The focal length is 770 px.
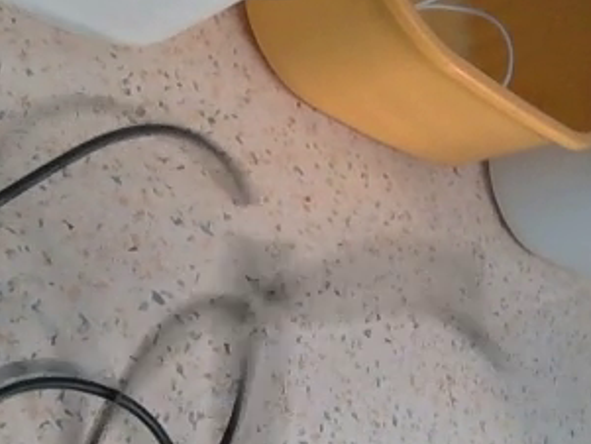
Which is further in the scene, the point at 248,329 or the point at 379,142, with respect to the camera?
the point at 379,142

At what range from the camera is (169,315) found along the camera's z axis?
0.221 metres

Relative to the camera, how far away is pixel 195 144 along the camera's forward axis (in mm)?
246

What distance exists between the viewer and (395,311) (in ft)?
0.996

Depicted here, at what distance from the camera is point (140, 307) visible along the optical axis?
0.700 feet

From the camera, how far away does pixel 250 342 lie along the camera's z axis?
0.242m

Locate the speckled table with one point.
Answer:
[515,403]

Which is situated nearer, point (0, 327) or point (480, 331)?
point (0, 327)

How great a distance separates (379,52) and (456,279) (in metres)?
0.131

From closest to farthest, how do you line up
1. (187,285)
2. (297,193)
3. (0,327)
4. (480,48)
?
(0,327) → (187,285) → (297,193) → (480,48)

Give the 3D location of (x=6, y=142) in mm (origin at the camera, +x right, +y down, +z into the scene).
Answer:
(-76, -21, 195)

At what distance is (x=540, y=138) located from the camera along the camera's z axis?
0.957ft

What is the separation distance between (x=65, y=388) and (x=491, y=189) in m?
0.258

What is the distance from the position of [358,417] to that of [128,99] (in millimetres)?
135

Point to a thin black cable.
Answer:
(132, 132)

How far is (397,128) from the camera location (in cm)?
29.2

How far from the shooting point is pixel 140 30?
21.1 cm

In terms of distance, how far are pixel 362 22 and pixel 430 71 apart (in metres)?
0.027

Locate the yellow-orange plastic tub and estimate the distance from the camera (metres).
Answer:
(397, 87), 0.262 metres

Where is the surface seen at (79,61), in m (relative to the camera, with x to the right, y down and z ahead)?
(-0.063, -0.047, 0.220)
